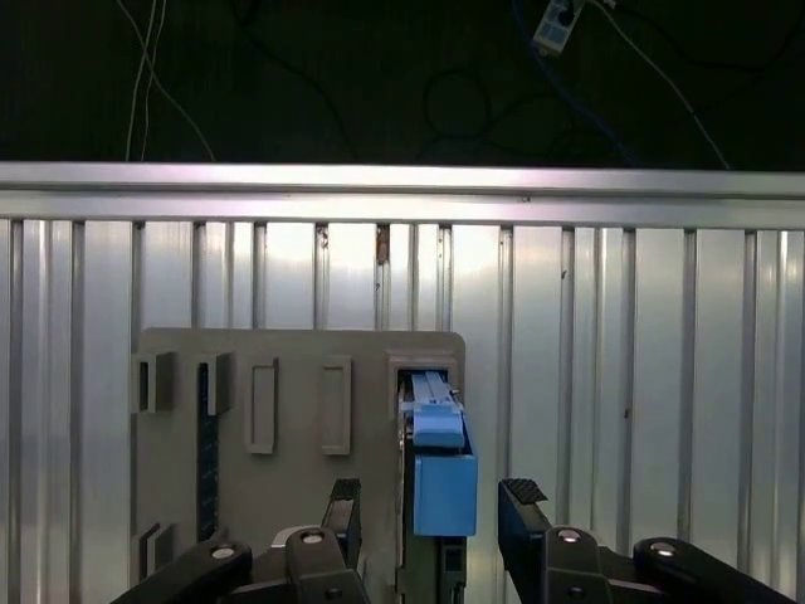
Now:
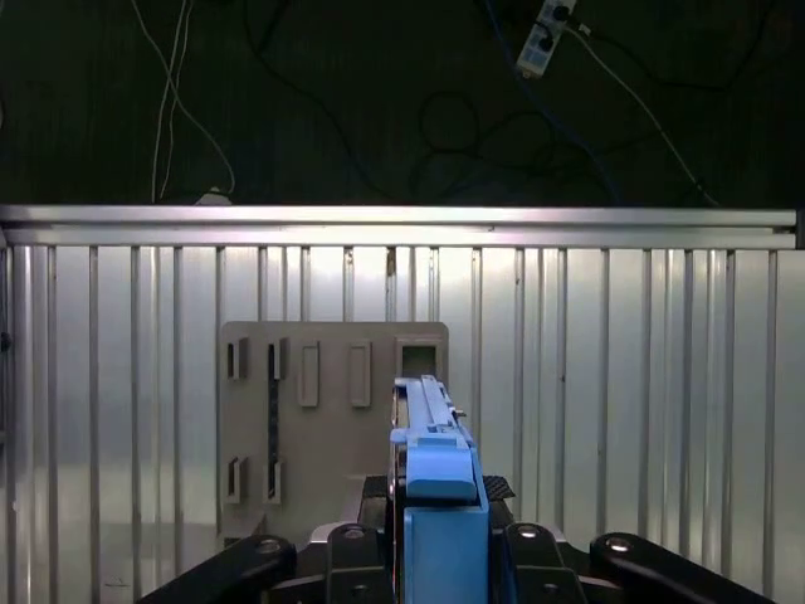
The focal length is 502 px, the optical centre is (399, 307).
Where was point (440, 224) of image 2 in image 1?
[454, 192]
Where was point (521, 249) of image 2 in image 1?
[569, 229]
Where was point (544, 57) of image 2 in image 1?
[563, 32]
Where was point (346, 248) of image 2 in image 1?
[319, 225]
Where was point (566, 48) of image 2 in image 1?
[588, 22]
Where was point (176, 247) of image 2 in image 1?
[76, 221]
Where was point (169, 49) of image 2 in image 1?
[144, 19]
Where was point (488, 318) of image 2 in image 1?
[522, 330]
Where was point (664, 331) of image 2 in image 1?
[775, 349]
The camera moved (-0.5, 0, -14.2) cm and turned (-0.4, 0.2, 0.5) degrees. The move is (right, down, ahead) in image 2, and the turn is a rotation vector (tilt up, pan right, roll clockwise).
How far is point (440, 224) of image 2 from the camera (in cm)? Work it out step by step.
In image 1: (454, 192)
Lens distortion: small
Corrected for the turn = (454, 192) rotated by (0.4, -0.2, -0.5) degrees = (451, 188)
Disparity in y = 188 - 224 = -36 px
Pixels from centre = 188 - 307 = -119 px
Depth = (focal length · move down - pixels from centre · move ahead) / disparity = (502 · 0 - (-119) · (-14.2)) / (-36) = (0 - 1689.8) / (-36) = -1689.8 / (-36) = 46.9 cm
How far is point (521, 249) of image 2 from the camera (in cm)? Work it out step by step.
In image 1: (569, 229)
Lens distortion: small
Corrected for the turn = (569, 229) rotated by (0.4, -0.2, -0.5) degrees = (567, 224)
Disparity in x = 567 - 521 = 46 px
Pixels from centre = 567 - 399 = 168 px
Depth = (focal length · move right - pixels from centre · move ahead) / disparity = (502 · (-0.5) - 168 · (-14.2)) / 46 = (-251 - (-2385.6)) / 46 = 2134.6 / 46 = 46.4 cm
